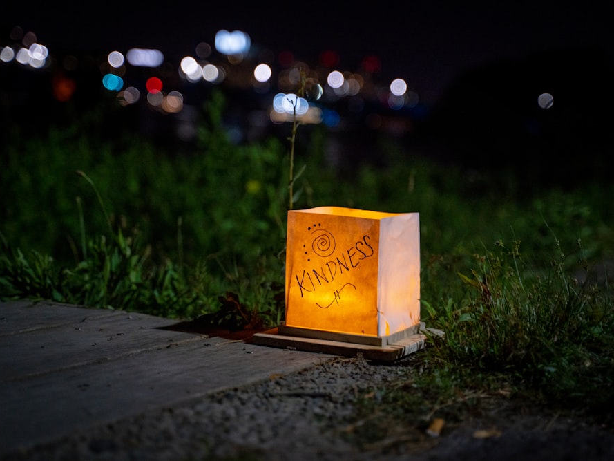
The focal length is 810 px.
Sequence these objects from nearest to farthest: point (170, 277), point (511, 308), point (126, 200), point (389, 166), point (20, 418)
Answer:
point (20, 418), point (511, 308), point (170, 277), point (126, 200), point (389, 166)

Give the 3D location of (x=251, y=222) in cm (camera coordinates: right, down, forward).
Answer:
(-44, -6, 632)

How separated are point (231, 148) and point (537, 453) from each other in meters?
5.11

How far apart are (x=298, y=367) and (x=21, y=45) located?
12.4m

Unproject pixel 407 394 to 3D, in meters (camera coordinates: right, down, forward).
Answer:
(0.37, 0.60, 2.96)

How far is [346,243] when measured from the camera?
3583 mm

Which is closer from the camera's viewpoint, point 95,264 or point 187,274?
point 95,264

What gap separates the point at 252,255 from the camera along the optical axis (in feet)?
20.1

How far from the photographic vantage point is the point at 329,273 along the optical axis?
3642 mm

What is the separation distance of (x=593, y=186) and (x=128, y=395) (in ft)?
33.9

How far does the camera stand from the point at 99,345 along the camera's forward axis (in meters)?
3.60

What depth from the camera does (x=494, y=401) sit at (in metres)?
2.92

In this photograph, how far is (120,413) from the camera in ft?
8.54

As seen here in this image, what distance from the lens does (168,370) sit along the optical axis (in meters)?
3.18

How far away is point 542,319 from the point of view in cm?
342

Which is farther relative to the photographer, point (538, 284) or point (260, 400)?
point (538, 284)

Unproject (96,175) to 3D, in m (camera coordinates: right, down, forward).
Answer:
(-1.83, -0.48, 7.02)

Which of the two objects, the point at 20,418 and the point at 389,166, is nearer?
the point at 20,418

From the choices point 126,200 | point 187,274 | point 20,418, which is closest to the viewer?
point 20,418

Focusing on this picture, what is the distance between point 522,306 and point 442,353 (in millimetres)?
408

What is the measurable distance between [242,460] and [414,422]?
694 millimetres

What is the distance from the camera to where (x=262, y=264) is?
4.78 m

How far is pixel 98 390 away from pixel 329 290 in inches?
46.4
